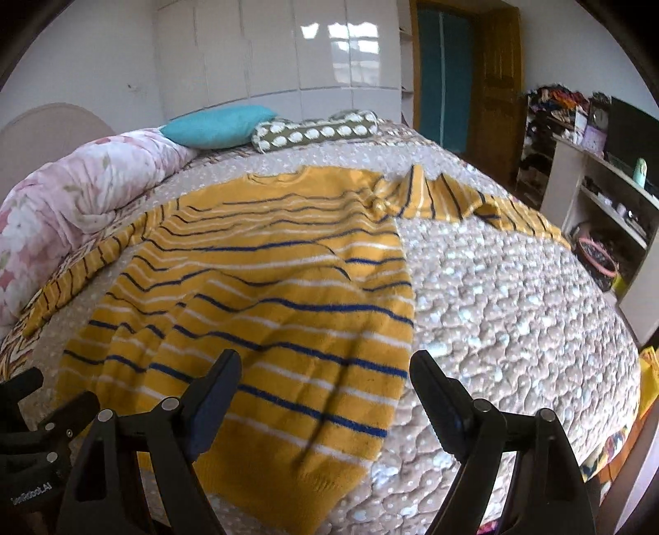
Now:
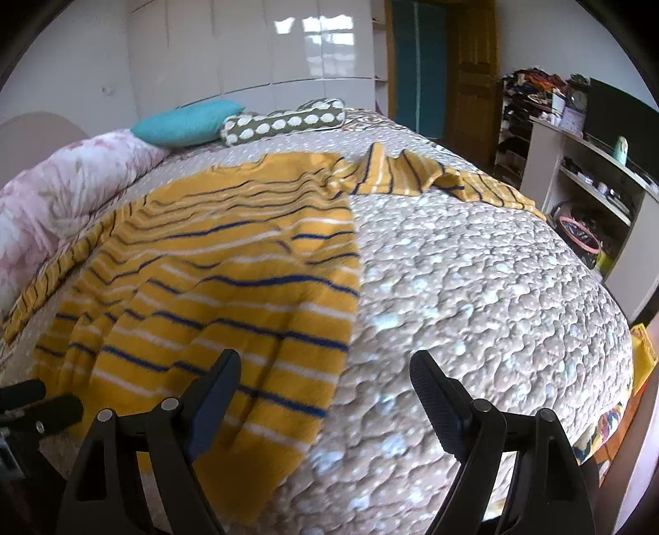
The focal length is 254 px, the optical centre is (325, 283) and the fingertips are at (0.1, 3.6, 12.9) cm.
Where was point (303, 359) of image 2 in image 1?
[368, 385]
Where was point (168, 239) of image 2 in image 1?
[212, 251]
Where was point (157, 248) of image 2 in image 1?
[201, 260]
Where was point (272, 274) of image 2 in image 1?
[334, 300]
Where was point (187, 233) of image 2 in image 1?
[233, 247]
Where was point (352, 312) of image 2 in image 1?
[409, 340]
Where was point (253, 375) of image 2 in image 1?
[319, 398]
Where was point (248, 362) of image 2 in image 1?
[314, 386]
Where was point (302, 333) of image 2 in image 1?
[366, 360]
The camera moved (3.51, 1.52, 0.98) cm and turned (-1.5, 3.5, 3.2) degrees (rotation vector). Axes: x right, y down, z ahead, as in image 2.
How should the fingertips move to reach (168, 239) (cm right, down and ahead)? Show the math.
In image 1: (212, 251)
Lens distortion: too large to triangulate
Estimated depth: about 26.6 cm
Right of the camera: about -19.4 cm
Down from the camera: about -5.4 cm
Offset = (right, down, depth) - fingertips = (-19.4, -5.4, 26.6) - (0.1, 3.6, 12.9) = (-19.5, -9.0, 13.7) cm
Between the fingers? no
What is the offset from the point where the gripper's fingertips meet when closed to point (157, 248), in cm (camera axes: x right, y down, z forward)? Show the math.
In image 1: (201, 260)
Lens distortion: too large to triangulate
Estimated depth: about 25.1 cm
Right of the camera: about -19.9 cm
Down from the camera: about -4.1 cm
Offset = (right, down, depth) - fingertips = (-19.9, -4.1, 25.1) - (0.1, 3.6, 12.9) = (-20.0, -7.7, 12.2) cm
Between the fingers? no
